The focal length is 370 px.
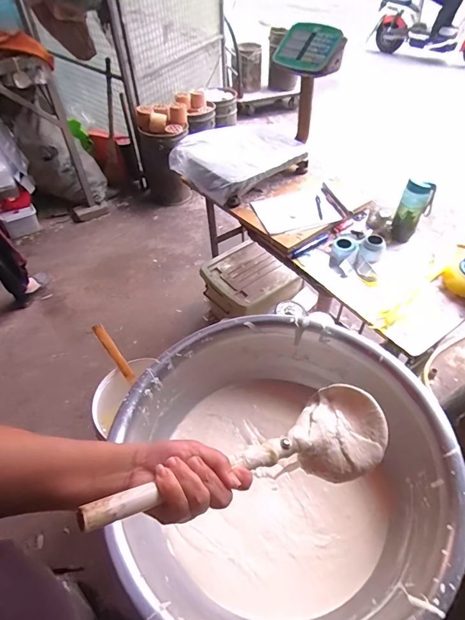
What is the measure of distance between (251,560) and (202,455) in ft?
1.295

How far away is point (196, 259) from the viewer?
2.076 metres

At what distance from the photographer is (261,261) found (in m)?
1.620

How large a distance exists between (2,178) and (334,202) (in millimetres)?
1938

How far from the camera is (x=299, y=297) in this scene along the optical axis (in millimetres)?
1741

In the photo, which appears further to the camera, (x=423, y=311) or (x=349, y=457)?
(x=423, y=311)

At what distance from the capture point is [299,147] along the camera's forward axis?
1473mm

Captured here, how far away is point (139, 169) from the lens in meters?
2.616

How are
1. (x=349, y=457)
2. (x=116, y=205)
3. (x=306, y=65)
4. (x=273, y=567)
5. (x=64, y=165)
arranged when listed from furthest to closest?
(x=116, y=205), (x=64, y=165), (x=306, y=65), (x=273, y=567), (x=349, y=457)

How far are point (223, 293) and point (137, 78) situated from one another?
5.673 feet

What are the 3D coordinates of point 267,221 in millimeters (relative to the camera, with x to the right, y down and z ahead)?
(108, -269, 1125)

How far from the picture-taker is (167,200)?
8.279 feet

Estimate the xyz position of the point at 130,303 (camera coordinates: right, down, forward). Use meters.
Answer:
(-0.495, -0.033, 1.798)

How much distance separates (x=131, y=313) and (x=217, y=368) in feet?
3.467

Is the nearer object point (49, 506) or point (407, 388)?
point (49, 506)

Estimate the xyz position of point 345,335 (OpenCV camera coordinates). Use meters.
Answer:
(0.227, 0.050, 0.741)

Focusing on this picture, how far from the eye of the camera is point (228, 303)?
4.988ft

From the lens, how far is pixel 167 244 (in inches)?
84.75

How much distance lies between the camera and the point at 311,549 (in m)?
0.632

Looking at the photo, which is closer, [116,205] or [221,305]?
[221,305]

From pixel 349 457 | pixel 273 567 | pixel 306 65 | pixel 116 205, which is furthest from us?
pixel 116 205

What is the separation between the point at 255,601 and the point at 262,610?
1.6 centimetres

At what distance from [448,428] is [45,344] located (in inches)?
62.90
